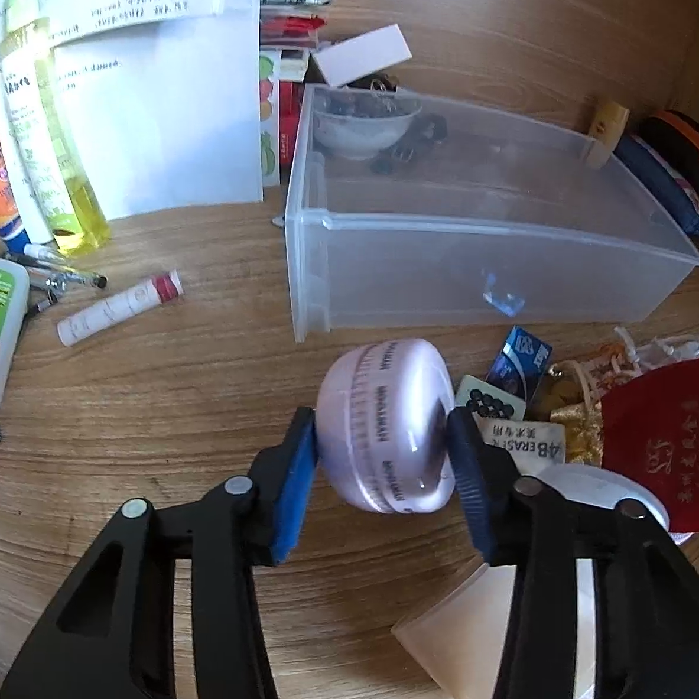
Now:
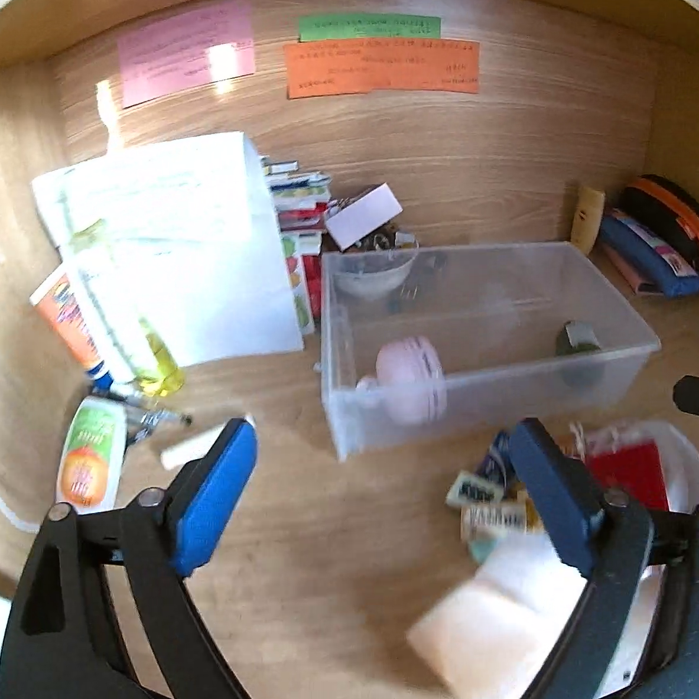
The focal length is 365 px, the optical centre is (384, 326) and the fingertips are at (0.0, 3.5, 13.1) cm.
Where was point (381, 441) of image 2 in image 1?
[356, 317]
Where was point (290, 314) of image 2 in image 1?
[253, 150]
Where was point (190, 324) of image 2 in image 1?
[126, 160]
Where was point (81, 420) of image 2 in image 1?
out of view
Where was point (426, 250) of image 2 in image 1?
[431, 107]
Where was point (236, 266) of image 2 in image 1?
[194, 77]
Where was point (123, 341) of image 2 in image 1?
[38, 175]
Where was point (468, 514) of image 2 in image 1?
[489, 429]
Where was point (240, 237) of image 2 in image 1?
[207, 11]
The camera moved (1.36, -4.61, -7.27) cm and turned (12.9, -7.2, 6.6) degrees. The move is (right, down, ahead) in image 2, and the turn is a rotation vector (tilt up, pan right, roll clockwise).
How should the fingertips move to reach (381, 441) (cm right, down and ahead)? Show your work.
In image 1: (356, 317)
Lens distortion: too large to triangulate
Depth ≈ 24.7 cm
Right of the camera ≈ -0.2 cm
Down from the camera ≈ 8.0 cm
Offset = (right, down, depth) - fingertips = (-0.2, 8.0, 24.7) - (0.0, 3.5, 13.1) = (-0.2, 4.5, 11.6) cm
Between the fingers? no
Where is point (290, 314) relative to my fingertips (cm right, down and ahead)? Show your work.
In image 1: (253, 150)
Lens distortion: too large to triangulate
Depth ≈ 31.0 cm
Right of the camera ≈ -8.2 cm
Down from the camera ≈ -1.1 cm
Offset = (right, down, depth) - fingertips = (-8.2, -1.1, 31.0) - (0.0, 3.5, 13.1) = (-8.2, -4.6, 17.9) cm
Between the fingers? no
